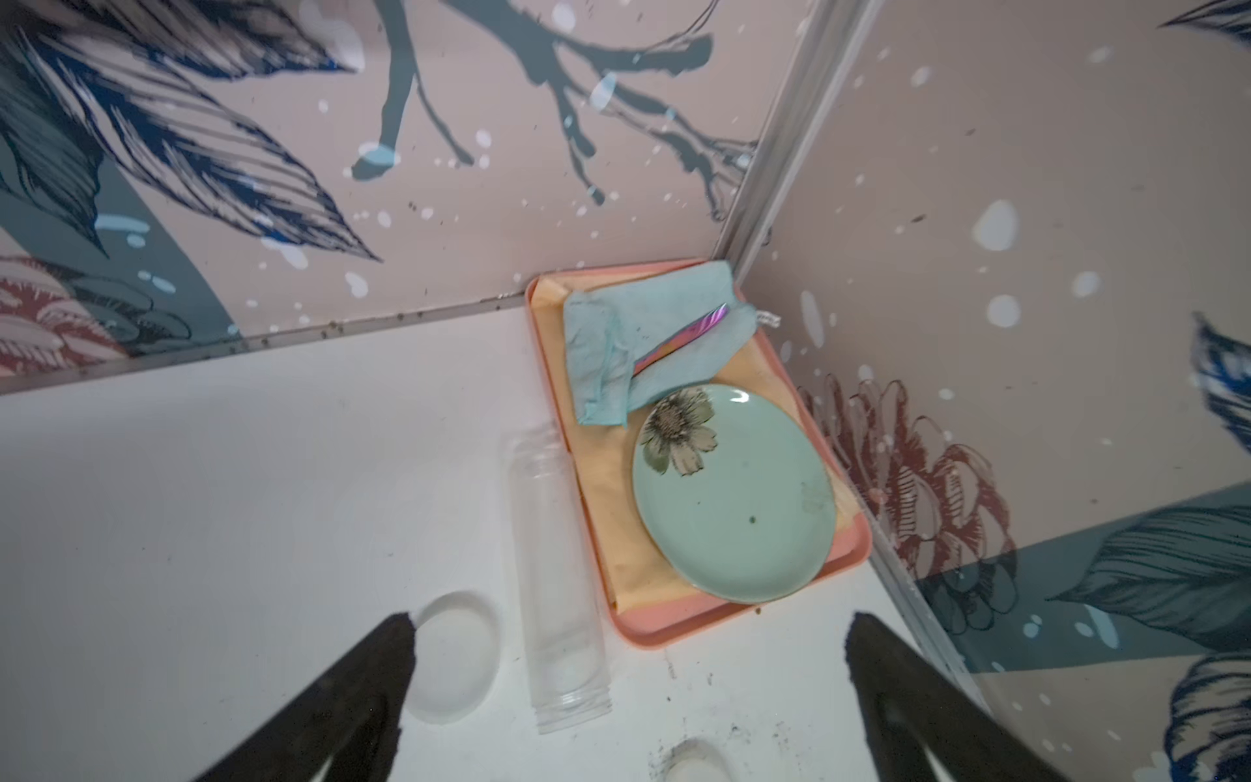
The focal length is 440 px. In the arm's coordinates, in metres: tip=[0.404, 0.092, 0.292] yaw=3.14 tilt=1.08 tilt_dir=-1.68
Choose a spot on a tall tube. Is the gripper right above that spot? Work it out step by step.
Tall tube: at (555, 575)
Going straight down, the gripper lands at: (556, 687)
Offset right in the image ≈ -0.008 m
Offset up in the image ≈ 0.073 m
Image right, in the arm's axes = (cos(yaw), sin(yaw)) = (cos(3.14), sin(3.14)) = (-1.000, 0.002)
Image up, in the arm's axes = (-sin(yaw), cos(yaw)) = (-0.002, -1.000)
Move = offset right * image right + offset up * image up = -0.008 * (-1.000, 0.002) + 0.073 * (-0.002, -1.000) = (0.008, -0.073) m
New position = tip + move = (0.404, 0.092) + (0.008, -0.073) = (0.412, 0.019) m
Length of the move = sqrt(0.008^2 + (-0.073)^2) = 0.073 m
Lined up (within 0.02 m)? 0.073 >= 0.02, so no
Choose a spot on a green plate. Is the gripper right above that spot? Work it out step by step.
Green plate: at (735, 500)
Going straight down, the gripper lands at: (556, 687)
Offset right in the image ≈ 0.154 m
Offset up in the image ≈ 0.140 m
Image right, in the arm's axes = (cos(yaw), sin(yaw)) = (cos(3.14), sin(3.14)) = (-1.000, 0.002)
Image up, in the arm's axes = (-sin(yaw), cos(yaw)) = (-0.002, -1.000)
Move = offset right * image right + offset up * image up = 0.154 * (-1.000, 0.002) + 0.140 * (-0.002, -1.000) = (-0.154, -0.140) m
New position = tip + move = (0.404, 0.092) + (-0.154, -0.140) = (0.250, -0.048) m
Length of the move = sqrt((-0.154)^2 + (-0.140)^2) = 0.208 m
Lined up (within 0.02 m)? 0.208 >= 0.02, so no
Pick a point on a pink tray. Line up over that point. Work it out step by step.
Pink tray: at (649, 629)
Going straight down, the gripper lands at: (556, 687)
Offset right in the image ≈ 0.071 m
Offset up in the image ≈ 0.038 m
Image right, in the arm's axes = (cos(yaw), sin(yaw)) = (cos(3.14), sin(3.14)) = (-1.000, 0.002)
Image up, in the arm's axes = (-sin(yaw), cos(yaw)) = (-0.002, -1.000)
Move = offset right * image right + offset up * image up = 0.071 * (-1.000, 0.002) + 0.038 * (-0.002, -1.000) = (-0.071, -0.038) m
New position = tip + move = (0.404, 0.092) + (-0.071, -0.038) = (0.333, 0.054) m
Length of the move = sqrt((-0.071)^2 + (-0.038)^2) = 0.081 m
Lined up already (within 0.02 m)? 0.081 >= 0.02, so no
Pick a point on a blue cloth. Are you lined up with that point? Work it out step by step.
Blue cloth: at (644, 337)
Going straight down, the gripper lands at: (556, 687)
Offset right in the image ≈ 0.068 m
Offset up in the image ≈ 0.311 m
Image right, in the arm's axes = (cos(yaw), sin(yaw)) = (cos(3.14), sin(3.14)) = (-1.000, 0.002)
Image up, in the arm's axes = (-sin(yaw), cos(yaw)) = (-0.002, -1.000)
Move = offset right * image right + offset up * image up = 0.068 * (-1.000, 0.002) + 0.311 * (-0.002, -1.000) = (-0.069, -0.311) m
New position = tip + move = (0.404, 0.092) + (-0.069, -0.311) = (0.335, -0.219) m
Length of the move = sqrt((-0.069)^2 + (-0.311)^2) = 0.319 m
Lined up (within 0.02 m)? 0.319 >= 0.02, so no
